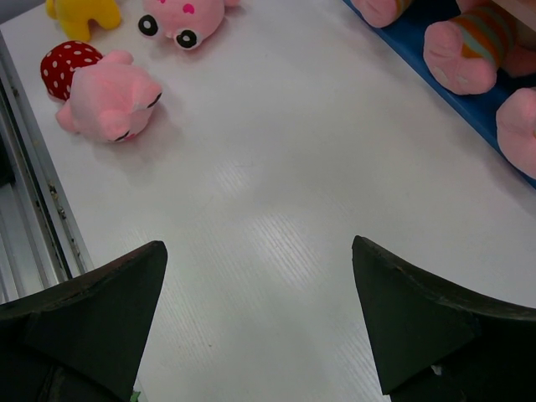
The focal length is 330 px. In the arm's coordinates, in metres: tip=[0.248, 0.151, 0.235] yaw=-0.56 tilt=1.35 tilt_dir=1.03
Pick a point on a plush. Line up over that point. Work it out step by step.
Plush: at (187, 21)
Spot straight below the gripper: (285, 316)
Error right in the picture ≈ -0.122 m
Error up in the picture ≈ 0.389 m
Picture right, in the arm's axes = (cos(yaw), sin(yaw)) = (cos(-0.56), sin(-0.56)) = (0.847, -0.531)
Picture up, in the arm's axes = (-sin(yaw), cos(yaw)) = (0.531, 0.847)
Move = error right × picture right + error up × picture up = -0.122 × (0.847, -0.531) + 0.389 × (0.531, 0.847) = (0.103, 0.394) m
Goal = tip + move = (0.248, 0.151) + (0.103, 0.394) = (0.351, 0.545) m
Distance to move = √(0.103² + 0.394²) = 0.407 m
Lined up before the move (within 0.02 m)? 0.407 ≥ 0.02, so no
